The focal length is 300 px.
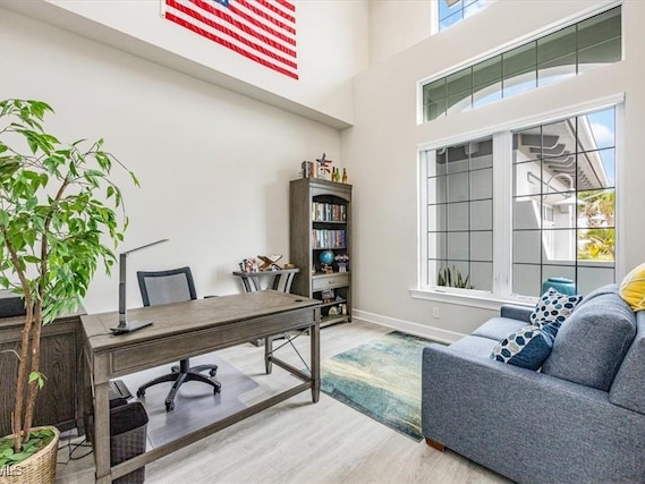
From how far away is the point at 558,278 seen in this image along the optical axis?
306 cm

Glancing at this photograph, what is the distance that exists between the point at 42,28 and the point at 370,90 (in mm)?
3640

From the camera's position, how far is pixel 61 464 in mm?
1659

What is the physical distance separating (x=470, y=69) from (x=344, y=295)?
3289 millimetres

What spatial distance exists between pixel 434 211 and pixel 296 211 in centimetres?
179

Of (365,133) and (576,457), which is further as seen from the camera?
(365,133)

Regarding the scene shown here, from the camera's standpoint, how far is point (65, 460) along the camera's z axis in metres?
1.69

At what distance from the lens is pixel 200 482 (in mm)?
1570

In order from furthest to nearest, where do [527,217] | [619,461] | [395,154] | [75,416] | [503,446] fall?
[395,154]
[527,217]
[75,416]
[503,446]
[619,461]

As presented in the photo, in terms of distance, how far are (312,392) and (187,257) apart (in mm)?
1930

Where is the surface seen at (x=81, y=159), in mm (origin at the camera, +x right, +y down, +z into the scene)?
(-1070, -366, 1291)

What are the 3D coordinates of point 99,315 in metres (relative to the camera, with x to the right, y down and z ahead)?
(-1.43, 0.47, 1.87)

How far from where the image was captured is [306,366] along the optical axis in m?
2.77

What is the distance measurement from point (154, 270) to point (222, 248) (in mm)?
778

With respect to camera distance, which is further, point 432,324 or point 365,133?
point 365,133

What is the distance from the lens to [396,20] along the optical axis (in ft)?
14.6

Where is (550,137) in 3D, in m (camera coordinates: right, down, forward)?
(2.23, -1.03, 3.12)

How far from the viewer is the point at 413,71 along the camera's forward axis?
3947 millimetres

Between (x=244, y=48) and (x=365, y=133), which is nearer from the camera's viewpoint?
(x=244, y=48)

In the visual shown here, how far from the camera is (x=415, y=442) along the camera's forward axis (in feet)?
6.25

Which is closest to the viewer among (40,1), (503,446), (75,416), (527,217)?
(503,446)

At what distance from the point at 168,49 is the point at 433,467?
12.6 feet

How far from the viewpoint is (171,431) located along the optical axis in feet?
6.46
